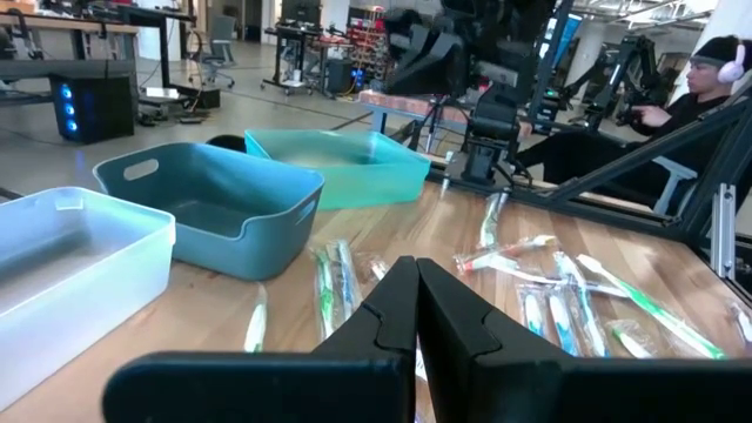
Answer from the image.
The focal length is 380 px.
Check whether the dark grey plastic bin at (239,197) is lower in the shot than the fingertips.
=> no
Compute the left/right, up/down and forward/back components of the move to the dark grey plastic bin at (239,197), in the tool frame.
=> 18.9 cm left, then 9.0 cm down, then 36.5 cm forward
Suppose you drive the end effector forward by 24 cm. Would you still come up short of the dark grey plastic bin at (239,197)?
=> yes
